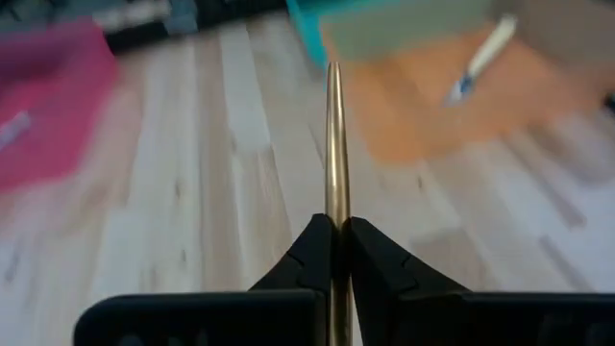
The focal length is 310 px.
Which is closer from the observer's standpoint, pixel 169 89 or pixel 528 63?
pixel 528 63

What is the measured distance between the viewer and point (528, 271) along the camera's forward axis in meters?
0.218

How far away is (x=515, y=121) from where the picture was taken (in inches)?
11.75

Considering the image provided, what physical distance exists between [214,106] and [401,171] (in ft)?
0.789

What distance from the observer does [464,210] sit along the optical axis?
254mm

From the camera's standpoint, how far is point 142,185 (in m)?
0.321

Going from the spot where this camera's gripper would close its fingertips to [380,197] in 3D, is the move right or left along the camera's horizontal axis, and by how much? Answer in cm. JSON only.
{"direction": "right", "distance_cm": 5.0}

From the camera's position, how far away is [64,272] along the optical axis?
10.69 inches

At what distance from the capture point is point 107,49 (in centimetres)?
45.8

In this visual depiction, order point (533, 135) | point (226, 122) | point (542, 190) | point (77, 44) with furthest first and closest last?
point (77, 44) > point (226, 122) > point (533, 135) > point (542, 190)

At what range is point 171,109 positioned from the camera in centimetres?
39.6

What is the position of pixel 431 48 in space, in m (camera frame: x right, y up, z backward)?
(0.154, 0.162, -0.393)

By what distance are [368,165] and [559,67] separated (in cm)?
24.6

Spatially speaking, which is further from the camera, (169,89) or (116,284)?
(169,89)

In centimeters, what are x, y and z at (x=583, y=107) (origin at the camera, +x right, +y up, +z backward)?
(26.1, 6.6, -29.5)

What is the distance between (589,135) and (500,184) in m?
0.102

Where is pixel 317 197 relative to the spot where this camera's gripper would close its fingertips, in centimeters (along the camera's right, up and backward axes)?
(-0.4, 0.0, -17.2)

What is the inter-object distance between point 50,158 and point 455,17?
49.1cm

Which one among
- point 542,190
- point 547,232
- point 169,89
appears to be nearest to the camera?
point 547,232

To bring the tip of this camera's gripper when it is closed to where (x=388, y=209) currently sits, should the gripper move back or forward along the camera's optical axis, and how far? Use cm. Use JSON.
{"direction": "forward", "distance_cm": 15.5}

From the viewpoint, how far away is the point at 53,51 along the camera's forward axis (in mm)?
470

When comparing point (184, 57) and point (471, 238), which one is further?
point (184, 57)

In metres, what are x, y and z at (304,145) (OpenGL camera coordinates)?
(-0.007, 0.031, -0.324)

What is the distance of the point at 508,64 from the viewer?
0.352 meters

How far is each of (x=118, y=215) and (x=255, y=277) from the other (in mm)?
161

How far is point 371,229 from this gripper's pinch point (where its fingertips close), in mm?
18

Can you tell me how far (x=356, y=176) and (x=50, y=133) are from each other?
32.3 centimetres
